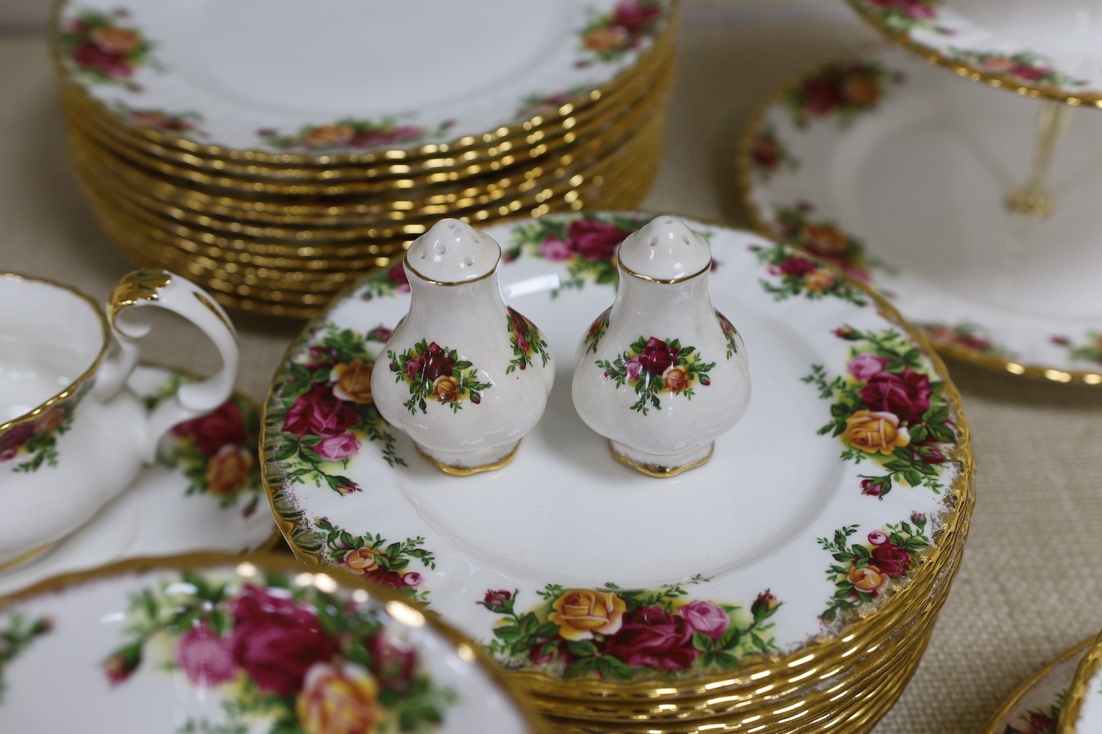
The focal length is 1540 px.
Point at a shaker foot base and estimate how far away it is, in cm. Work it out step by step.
Position in the image: (469, 459)
Endpoints: (421, 455), (515, 455)
Size in the image = 515 - 421 = 94 px
Real size: about 2.8 cm
Distance from the camera = focal length * real size / size in the image = 1540 * 2.8 / 94 = 45.9 cm
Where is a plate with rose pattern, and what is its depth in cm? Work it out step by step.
Position in the image: (615, 526)
Endpoints: (268, 476), (968, 476)
Size in the image = 968 - 268 = 700 px
Real size: about 20.5 cm
Distance from the camera = focal length * real size / size in the image = 1540 * 20.5 / 700 = 45.1 cm
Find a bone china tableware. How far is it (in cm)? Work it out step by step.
Position in the image: (460, 358)
Endpoints: (449, 219), (469, 472)
Size in the image = sqrt((469 - 449)^2 + (472 - 219)^2) = 254 px
Real size: about 7.3 cm
Distance from the camera = focal length * real size / size in the image = 1540 * 7.3 / 254 = 44.3 cm
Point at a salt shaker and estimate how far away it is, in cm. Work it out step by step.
Position in the image: (662, 358)
Endpoints: (658, 474), (664, 217)
Size in the image = sqrt((664 - 658)^2 + (474 - 217)^2) = 257 px
Real size: about 7.4 cm
Distance from the camera = focal length * real size / size in the image = 1540 * 7.4 / 257 = 44.3 cm
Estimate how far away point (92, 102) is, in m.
0.569
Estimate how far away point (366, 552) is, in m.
0.428
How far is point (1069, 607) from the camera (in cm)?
52.2
